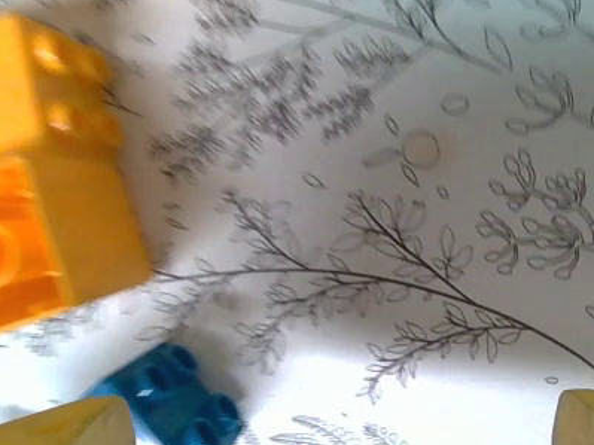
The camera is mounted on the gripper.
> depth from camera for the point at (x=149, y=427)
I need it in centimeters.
12.3
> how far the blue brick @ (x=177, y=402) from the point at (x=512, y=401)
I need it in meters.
0.080
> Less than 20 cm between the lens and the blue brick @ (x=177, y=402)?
yes
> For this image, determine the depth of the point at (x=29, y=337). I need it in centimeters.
16.2
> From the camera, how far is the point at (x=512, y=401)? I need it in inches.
5.6
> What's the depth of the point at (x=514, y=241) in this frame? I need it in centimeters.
13.9
